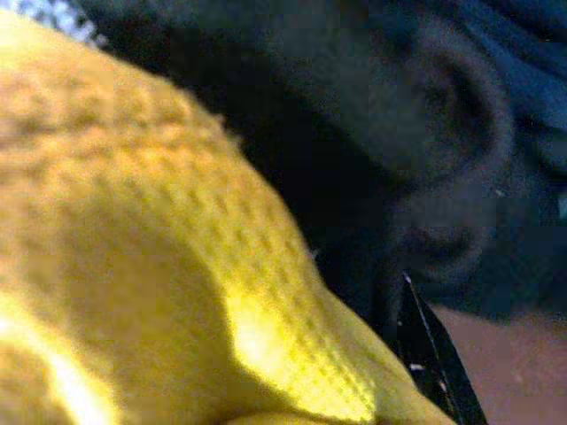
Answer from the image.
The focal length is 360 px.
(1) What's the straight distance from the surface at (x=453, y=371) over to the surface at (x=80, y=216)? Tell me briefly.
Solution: Around 3.0 inches.
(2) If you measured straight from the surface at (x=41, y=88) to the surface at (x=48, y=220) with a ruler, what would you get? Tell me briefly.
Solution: ~0.7 inches
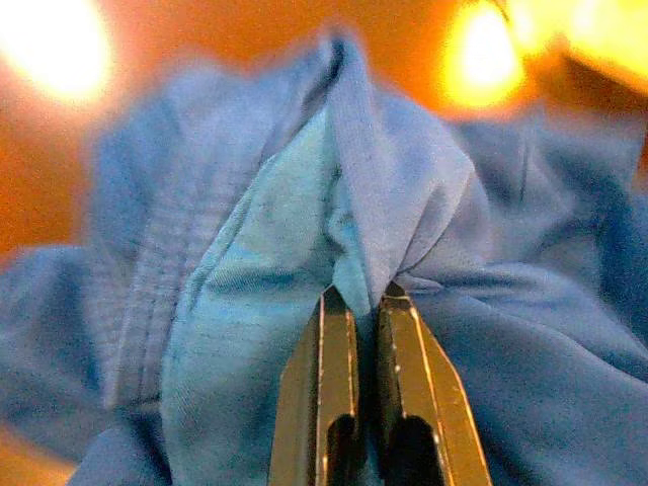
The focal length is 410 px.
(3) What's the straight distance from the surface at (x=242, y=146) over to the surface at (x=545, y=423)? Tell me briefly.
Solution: Around 4.2 inches.
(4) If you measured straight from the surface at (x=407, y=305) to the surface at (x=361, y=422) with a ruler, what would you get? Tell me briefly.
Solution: ~1.0 inches
